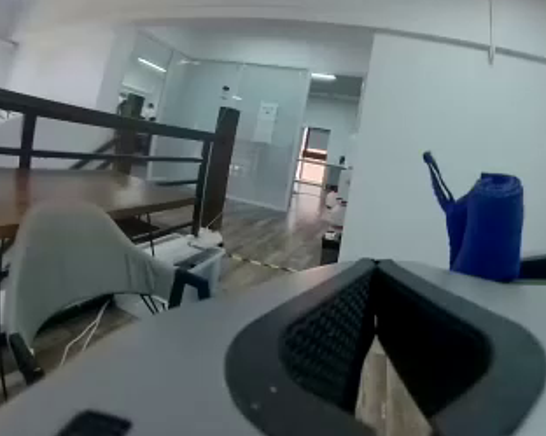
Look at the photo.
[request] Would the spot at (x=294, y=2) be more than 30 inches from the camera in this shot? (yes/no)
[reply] yes
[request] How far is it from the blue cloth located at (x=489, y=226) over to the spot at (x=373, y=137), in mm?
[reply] 1966 millimeters
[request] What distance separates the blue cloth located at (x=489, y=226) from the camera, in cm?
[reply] 10 centimeters
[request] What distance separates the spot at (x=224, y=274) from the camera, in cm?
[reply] 213 centimeters
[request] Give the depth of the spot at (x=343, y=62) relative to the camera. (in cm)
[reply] 341 centimeters
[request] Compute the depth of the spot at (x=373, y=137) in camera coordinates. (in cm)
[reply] 186 centimeters
